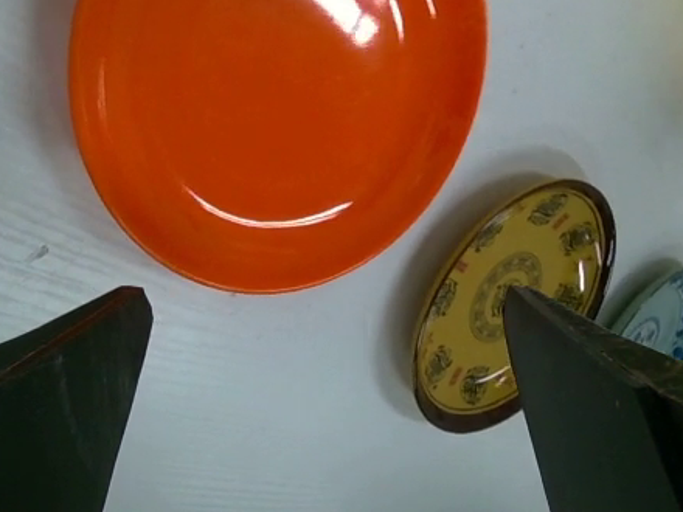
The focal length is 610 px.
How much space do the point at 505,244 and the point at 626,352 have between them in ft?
0.71

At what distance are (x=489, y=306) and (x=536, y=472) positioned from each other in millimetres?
200

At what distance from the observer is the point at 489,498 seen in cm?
43.4

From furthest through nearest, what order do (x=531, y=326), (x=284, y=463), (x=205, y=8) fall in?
(x=284, y=463) → (x=205, y=8) → (x=531, y=326)

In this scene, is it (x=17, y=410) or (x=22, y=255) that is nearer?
(x=17, y=410)

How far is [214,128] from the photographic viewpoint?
0.646 feet

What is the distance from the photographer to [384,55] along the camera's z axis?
0.718 ft

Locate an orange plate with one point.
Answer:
(278, 61)

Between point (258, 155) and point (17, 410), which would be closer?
point (17, 410)

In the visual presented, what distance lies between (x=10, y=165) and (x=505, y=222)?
218 millimetres

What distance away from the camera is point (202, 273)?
8.23 inches

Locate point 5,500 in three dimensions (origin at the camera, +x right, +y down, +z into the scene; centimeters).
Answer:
(-5.0, 3.6, 9.1)

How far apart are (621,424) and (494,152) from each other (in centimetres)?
20.9

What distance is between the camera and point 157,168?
7.45 inches

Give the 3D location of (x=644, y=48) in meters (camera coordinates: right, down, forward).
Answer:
(0.161, -0.110, 0.313)

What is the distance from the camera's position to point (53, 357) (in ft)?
0.34

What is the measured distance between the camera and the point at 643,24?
0.30m

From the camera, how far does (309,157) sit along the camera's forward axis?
0.728 feet
